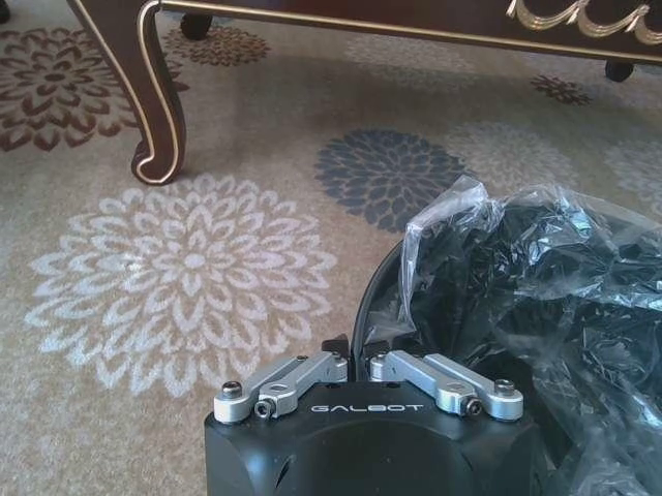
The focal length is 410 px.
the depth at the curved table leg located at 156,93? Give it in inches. 25.0
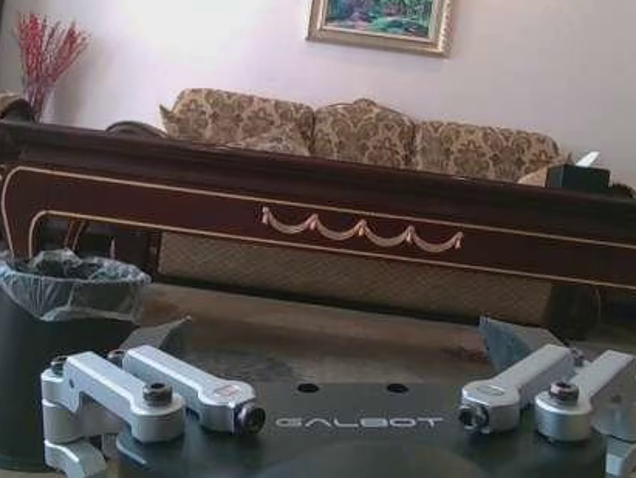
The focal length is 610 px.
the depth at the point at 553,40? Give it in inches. 134.1
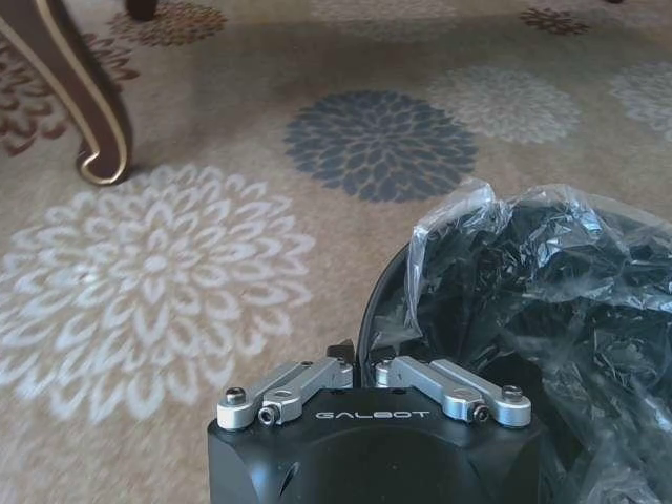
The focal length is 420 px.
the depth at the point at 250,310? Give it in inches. 21.6
